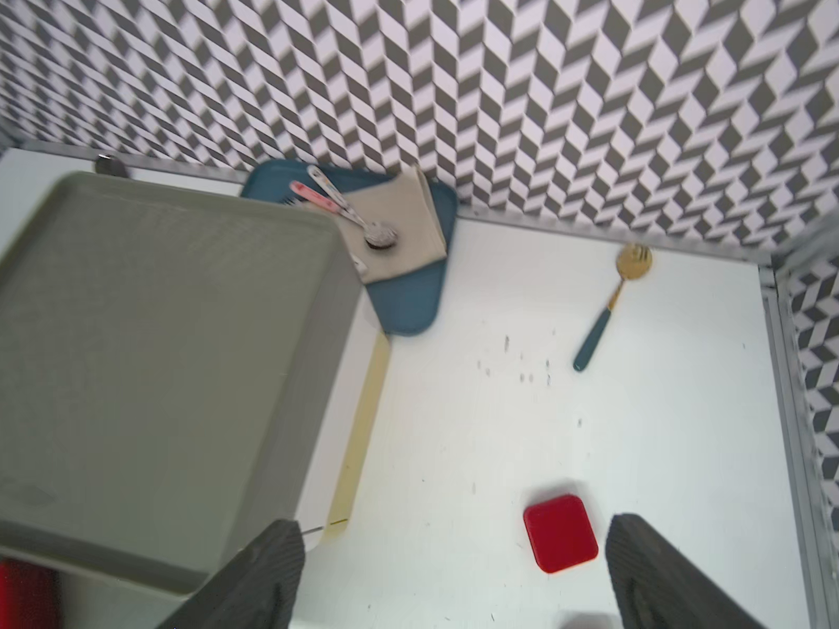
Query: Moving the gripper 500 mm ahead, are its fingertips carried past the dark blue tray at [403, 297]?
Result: yes
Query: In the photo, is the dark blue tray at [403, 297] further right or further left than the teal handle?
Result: left
